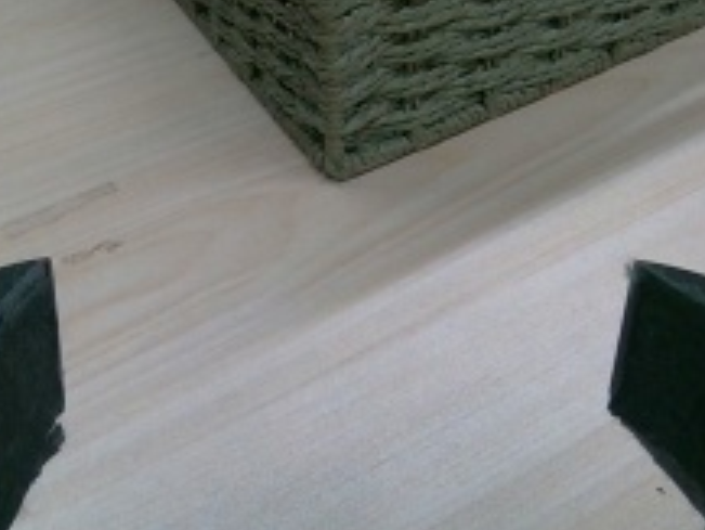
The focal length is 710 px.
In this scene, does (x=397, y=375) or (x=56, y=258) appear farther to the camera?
(x=56, y=258)

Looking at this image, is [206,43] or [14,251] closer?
[14,251]

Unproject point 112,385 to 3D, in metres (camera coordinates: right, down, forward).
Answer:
(-0.065, 0.033, 0.186)

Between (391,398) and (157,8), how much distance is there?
218 millimetres

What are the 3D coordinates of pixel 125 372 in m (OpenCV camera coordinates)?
(-0.063, 0.029, 0.188)

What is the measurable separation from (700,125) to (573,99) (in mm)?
41

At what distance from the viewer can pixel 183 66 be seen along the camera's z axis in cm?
27.8

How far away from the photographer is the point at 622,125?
248 mm

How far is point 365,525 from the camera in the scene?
16.2 centimetres

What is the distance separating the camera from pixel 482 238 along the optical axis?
0.217 m

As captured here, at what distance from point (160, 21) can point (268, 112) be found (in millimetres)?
86

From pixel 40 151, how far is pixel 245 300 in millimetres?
108

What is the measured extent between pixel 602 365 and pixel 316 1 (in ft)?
0.402

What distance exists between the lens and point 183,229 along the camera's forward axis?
222 mm

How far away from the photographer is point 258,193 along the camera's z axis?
0.231m

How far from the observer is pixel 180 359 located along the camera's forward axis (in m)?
0.191

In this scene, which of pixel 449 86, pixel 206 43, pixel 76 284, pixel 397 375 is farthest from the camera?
pixel 206 43

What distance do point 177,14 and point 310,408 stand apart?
20.4cm

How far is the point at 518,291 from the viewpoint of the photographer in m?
0.204

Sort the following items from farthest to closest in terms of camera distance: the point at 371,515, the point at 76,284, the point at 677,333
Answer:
the point at 76,284 → the point at 371,515 → the point at 677,333

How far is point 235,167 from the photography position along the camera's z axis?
24.0cm

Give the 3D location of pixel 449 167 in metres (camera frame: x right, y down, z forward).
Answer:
(0.031, -0.032, 0.237)
